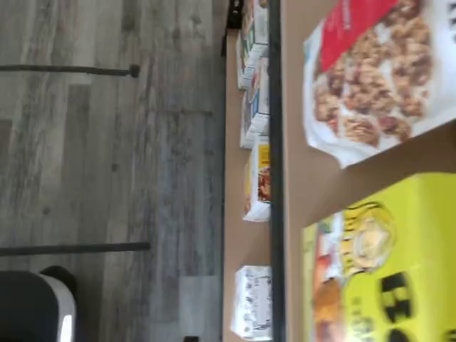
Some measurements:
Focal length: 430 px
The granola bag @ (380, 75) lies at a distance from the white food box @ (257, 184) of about 21.9 inches.
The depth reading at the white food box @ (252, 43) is 34.7 inches.
